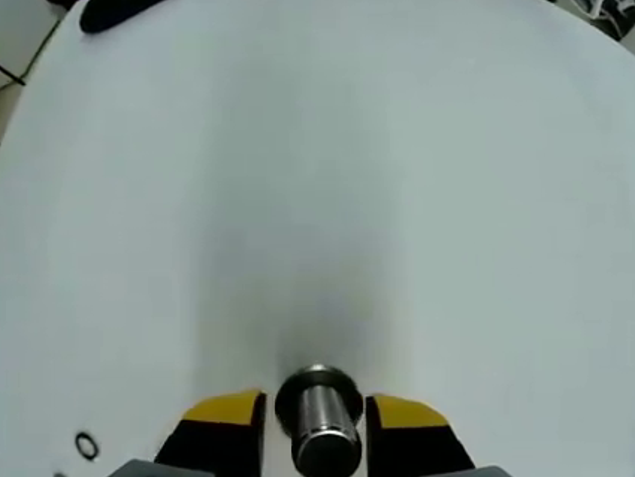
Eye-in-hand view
Between the spot at 120,296 and the large upright bolt at 321,440, the nearer to the camera turns out to be the large upright bolt at 321,440.
Between the spot at 341,106 and the spot at 478,437, the nearer to the camera turns out to be the spot at 478,437.
The camera is separated from the white bench at 336,165 by 159 millimetres.
The Euclidean distance from the large upright bolt at 321,440 to the spot at 120,296 measures 125 millimetres.
As the crow flies, the white bench at 336,165 to the spot at 326,102 is 41 millimetres.
The camera depth at the spot at 245,166 is 157 millimetres.
